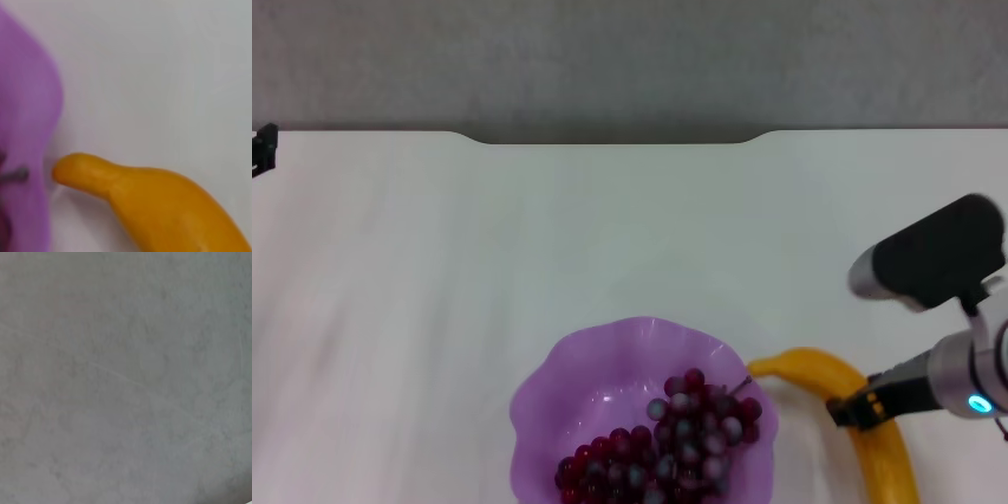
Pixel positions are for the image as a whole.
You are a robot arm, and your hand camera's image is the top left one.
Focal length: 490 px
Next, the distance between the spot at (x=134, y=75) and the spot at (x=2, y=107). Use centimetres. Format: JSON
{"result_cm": 7.5}

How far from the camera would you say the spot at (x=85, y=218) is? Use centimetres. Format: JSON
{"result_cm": 22.9}

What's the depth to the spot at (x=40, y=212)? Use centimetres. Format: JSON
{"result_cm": 18.1}

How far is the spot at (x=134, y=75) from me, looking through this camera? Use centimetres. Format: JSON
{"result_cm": 25.9}

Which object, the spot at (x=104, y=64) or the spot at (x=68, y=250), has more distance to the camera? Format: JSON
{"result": "spot at (x=104, y=64)"}

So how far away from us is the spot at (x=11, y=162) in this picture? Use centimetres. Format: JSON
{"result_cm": 19.9}

